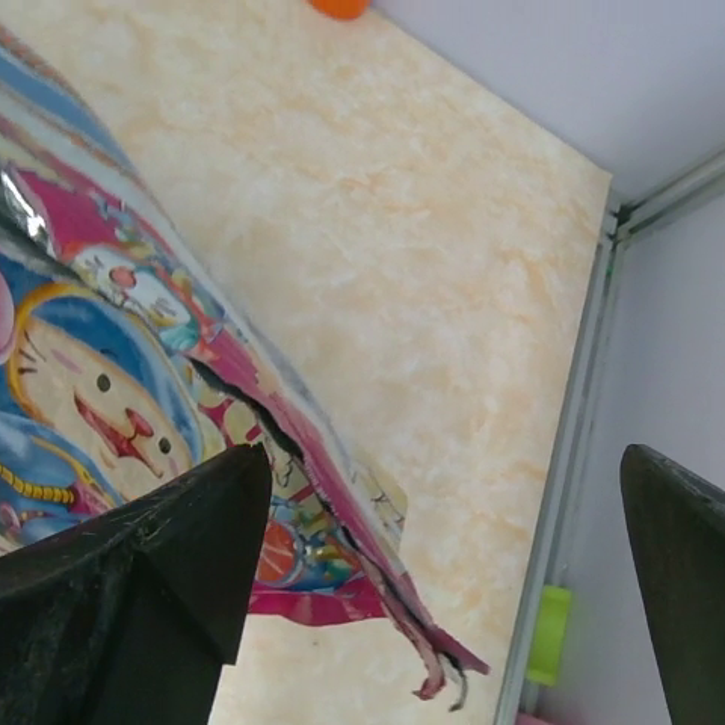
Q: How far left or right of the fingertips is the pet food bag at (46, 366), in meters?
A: 0.126 m to the left
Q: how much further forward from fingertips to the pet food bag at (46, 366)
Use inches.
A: 2.1 in
